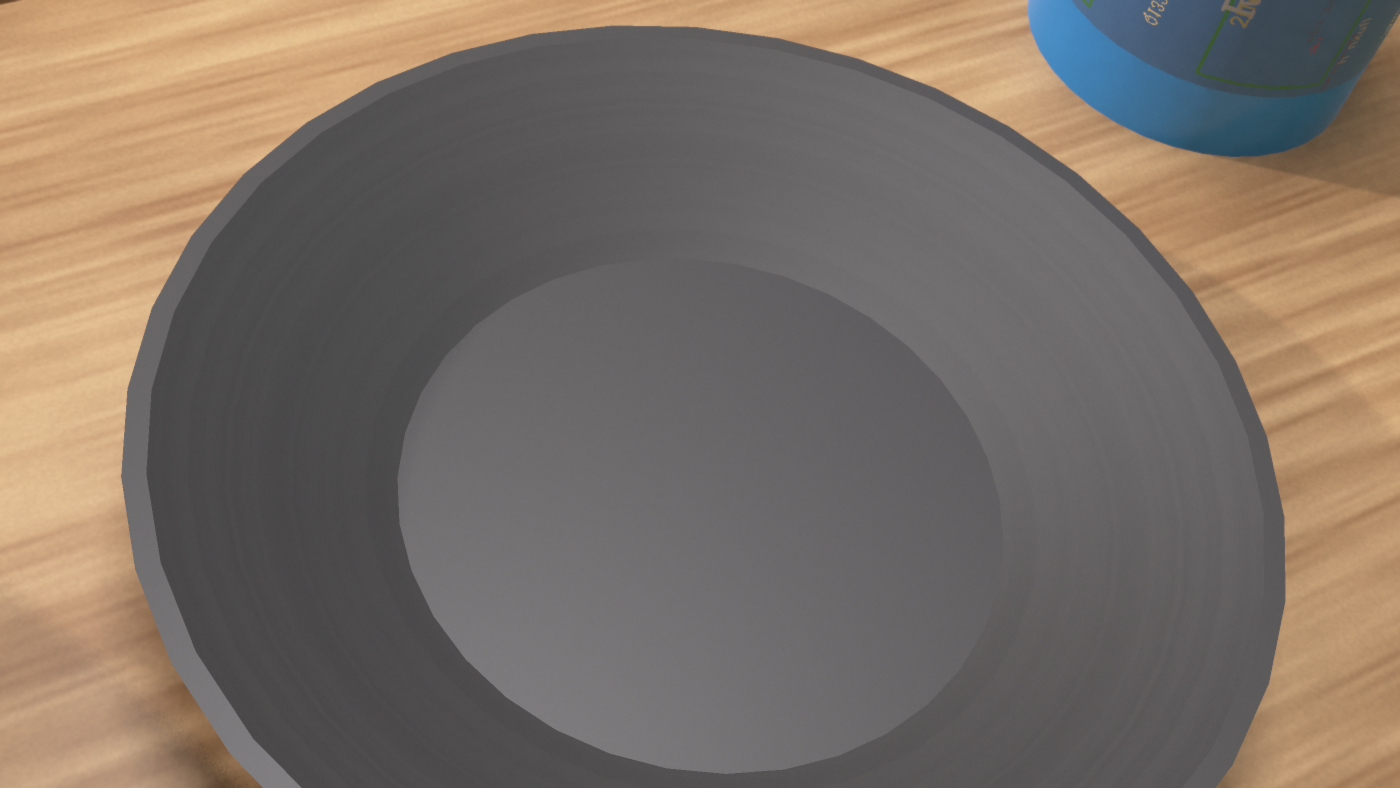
1. the depth at the plate at (695, 443)? Tell me briefly.
Approximately 25 centimetres.
2. Say how far the surface at (859, 432) is from the surface at (1286, 466). Tell me briefly.
Best guess: 7 centimetres.
3. 10 centimetres: is the surface at (859, 432) farther than that from the camera? Write 1 for yes and 0 for no.
1
4. For this image, determine the depth of the surface at (699, 615). Tell me briefly.
The surface at (699, 615) sits about 23 centimetres away.
